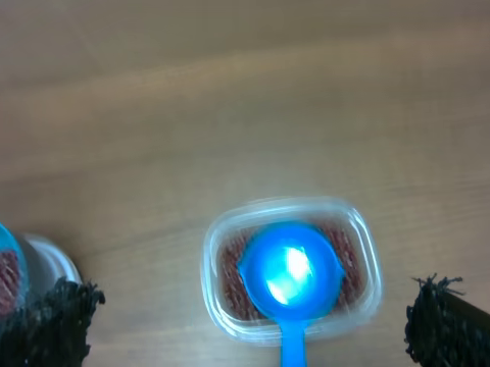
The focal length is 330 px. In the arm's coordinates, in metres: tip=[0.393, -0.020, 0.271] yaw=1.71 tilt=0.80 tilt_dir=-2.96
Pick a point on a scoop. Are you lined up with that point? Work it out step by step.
Scoop: at (289, 265)
Spot straight below the gripper: (265, 307)
Gap right in the image ≈ 0.021 m
Gap up in the image ≈ 0.035 m
Image right, in the arm's axes = (cos(yaw), sin(yaw)) = (cos(1.71), sin(1.71)) = (-0.139, 0.990)
Image up, in the arm's axes = (-sin(yaw), cos(yaw)) = (-0.990, -0.139)
Move = gap right × image right + gap up × image up = 0.021 × (-0.139, 0.990) + 0.035 × (-0.990, -0.139) = (-0.038, 0.016) m
Target = tip + move = (0.393, -0.020) + (-0.038, 0.016) = (0.355, -0.004) m
Distance to move = √((-0.038)² + 0.016²) = 0.041 m
Lined up (within 0.02 m)? 0.041 ≥ 0.02, so no
